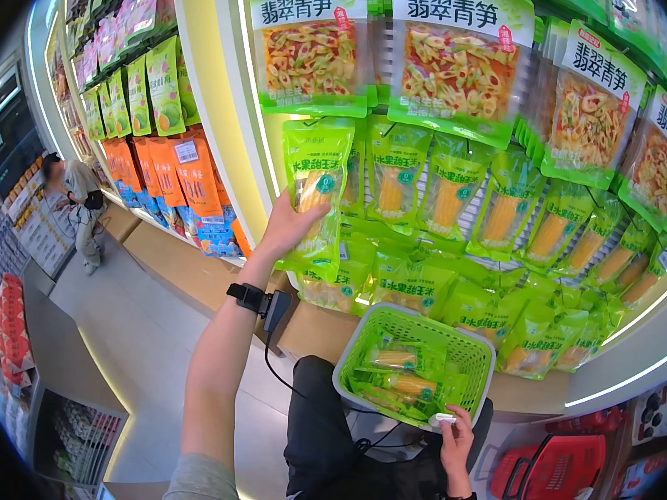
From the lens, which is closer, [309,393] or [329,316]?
[309,393]

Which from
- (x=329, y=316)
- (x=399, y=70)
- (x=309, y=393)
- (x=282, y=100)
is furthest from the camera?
(x=329, y=316)

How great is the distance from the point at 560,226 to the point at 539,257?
0.335 feet

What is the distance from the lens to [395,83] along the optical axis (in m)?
0.306

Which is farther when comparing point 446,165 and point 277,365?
point 277,365

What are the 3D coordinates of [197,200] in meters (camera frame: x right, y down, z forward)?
(-0.392, -0.137, 0.652)

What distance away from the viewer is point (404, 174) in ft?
1.550

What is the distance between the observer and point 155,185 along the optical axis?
0.746m

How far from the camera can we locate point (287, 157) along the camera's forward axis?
0.429 m

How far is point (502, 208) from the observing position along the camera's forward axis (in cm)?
42.2

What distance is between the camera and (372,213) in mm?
610

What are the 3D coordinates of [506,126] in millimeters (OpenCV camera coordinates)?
(243, -174, 271)

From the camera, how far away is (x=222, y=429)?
26.2cm

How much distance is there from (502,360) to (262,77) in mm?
914

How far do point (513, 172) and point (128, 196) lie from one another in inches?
61.89

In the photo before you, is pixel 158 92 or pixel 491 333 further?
pixel 491 333

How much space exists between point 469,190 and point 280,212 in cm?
35.3

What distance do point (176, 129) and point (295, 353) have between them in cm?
78.8

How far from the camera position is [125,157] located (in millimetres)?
736

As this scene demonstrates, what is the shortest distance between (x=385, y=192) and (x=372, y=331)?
0.429 meters

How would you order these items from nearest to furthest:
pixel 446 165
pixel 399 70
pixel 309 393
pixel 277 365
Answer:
1. pixel 399 70
2. pixel 446 165
3. pixel 309 393
4. pixel 277 365

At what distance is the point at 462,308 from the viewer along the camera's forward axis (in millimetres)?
583

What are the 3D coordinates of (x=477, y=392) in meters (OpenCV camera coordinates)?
(0.370, 0.380, 0.519)
